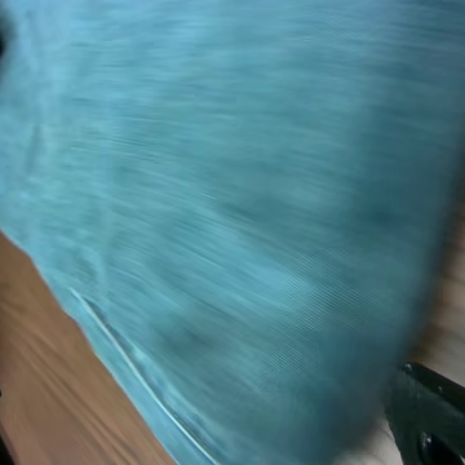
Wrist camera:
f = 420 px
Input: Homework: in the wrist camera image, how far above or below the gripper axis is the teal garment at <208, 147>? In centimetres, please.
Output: up: 3.8 centimeters
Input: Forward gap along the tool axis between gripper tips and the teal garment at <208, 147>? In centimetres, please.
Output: about 6.5 centimeters
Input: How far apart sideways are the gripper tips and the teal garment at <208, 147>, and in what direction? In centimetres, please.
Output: right: 0.5 centimeters
